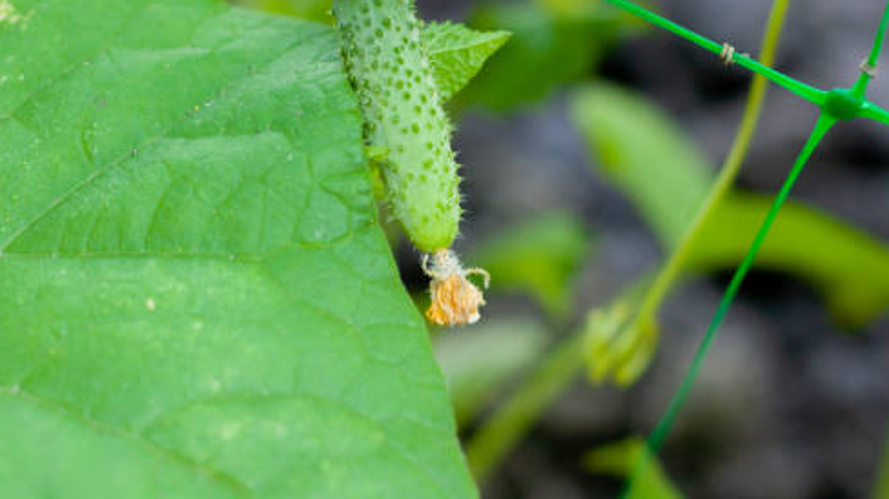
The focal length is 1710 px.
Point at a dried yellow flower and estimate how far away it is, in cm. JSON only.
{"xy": [452, 290], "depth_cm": 27.0}
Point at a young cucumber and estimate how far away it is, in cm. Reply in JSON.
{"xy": [396, 95], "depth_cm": 26.7}
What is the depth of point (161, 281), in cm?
26.4
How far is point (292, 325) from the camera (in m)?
0.26
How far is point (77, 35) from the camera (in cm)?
29.1
